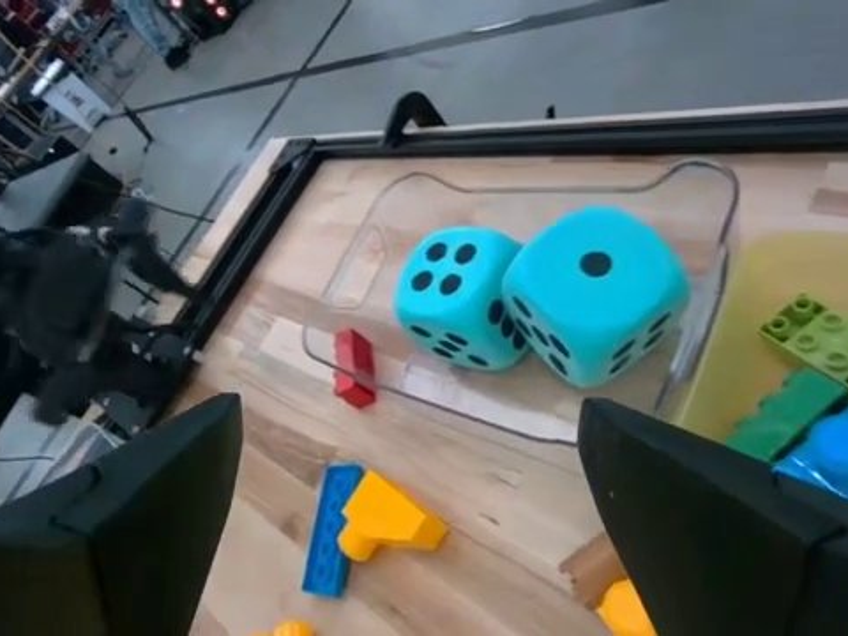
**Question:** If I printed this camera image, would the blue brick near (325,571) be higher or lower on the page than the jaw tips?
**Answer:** lower

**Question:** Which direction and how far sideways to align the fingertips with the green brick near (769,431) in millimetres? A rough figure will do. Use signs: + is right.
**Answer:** 189

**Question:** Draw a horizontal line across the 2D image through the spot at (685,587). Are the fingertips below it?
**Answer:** no

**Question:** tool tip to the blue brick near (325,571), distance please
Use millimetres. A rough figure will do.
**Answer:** 360

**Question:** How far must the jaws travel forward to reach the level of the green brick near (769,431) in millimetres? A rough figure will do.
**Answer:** 145

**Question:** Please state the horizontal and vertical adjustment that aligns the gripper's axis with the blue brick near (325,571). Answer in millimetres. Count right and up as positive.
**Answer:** (-36, -268)

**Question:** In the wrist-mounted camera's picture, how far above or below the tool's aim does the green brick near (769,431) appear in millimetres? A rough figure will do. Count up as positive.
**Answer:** -93

